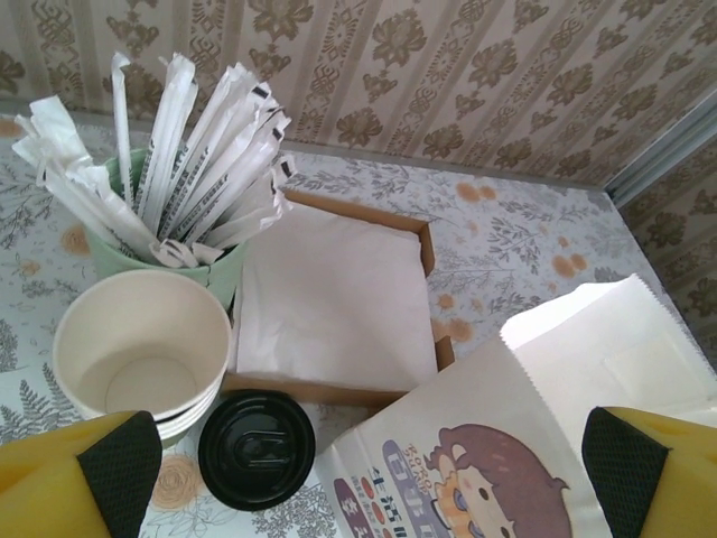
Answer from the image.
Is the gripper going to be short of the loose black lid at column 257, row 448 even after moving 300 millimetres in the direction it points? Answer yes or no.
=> no
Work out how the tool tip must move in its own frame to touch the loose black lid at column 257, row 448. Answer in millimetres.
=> left 88 millimetres, down 215 millimetres, forward 186 millimetres
